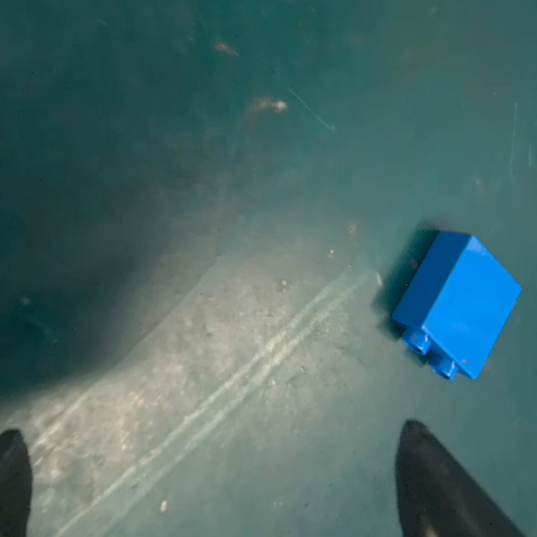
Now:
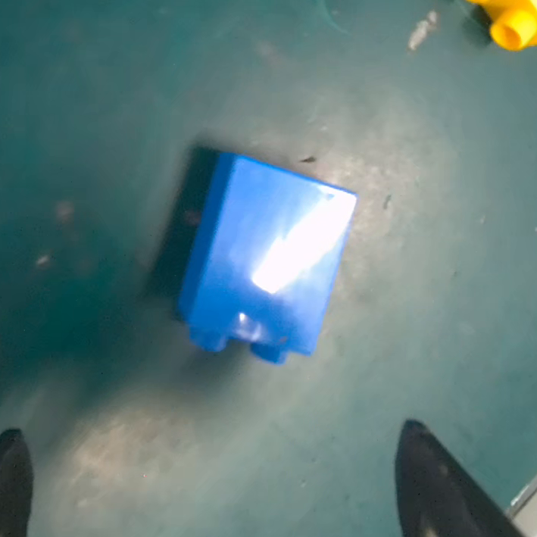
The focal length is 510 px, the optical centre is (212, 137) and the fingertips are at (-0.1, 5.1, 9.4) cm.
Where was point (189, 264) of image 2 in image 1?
[407, 293]
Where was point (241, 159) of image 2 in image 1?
[474, 238]
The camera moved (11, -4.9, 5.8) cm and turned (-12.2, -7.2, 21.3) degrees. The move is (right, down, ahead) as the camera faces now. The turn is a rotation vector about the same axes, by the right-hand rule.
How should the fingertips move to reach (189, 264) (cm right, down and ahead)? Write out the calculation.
Same point in image 1: (407, 293)
Lens distortion: small
Without the rotation = (407, 293) rotated by (12.2, 7.2, -21.3) degrees = (503, 93)
Disparity in x = 503 - 189 = 314 px
Pixels from centre = 503 - 212 = 291 px
Depth = (focal length · move right - pixels from centre · move ahead) / disparity = (510 · 11 - 291 · 5.8) / 314 = (5610 - 1687.8) / 314 = 3922.2 / 314 = 12.5 cm
Right of the camera ≈ -0.6 cm
Down from the camera ≈ 2.9 cm
Offset = (right, down, depth) - fingertips = (-0.6, 2.9, 12.5) - (-0.1, 5.1, 9.4) = (-0.5, -2.2, 3.1) cm
Would the fingertips close on that exact spot? no
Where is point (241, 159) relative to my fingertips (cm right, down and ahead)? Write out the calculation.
Same point in image 1: (474, 238)
Lens distortion: small
Without the rotation = (474, 238) rotated by (12.2, 7.2, -21.3) degrees = (561, 12)
Disparity in x = 561 - 241 = 320 px
Pixels from centre = 561 - 212 = 349 px
Depth = (focal length · move right - pixels from centre · move ahead) / disparity = (510 · 11 - 349 · 5.8) / 320 = (5610 - 2024.2) / 320 = 3585.8 / 320 = 11.2 cm
Right of the camera = (x - centre x) · depth / focal length = (241 - 212) · 11.2 / 510 = 0.6 cm
Down from the camera = (y - centre y) · depth / focal length = (159 - 137) · 11.2 / 510 = 0.5 cm
Offset = (right, down, depth) - fingertips = (0.6, 0.5, 11.2) - (-0.1, 5.1, 9.4) = (0.7, -4.6, 1.8) cm
Would the fingertips close on that exact spot? no
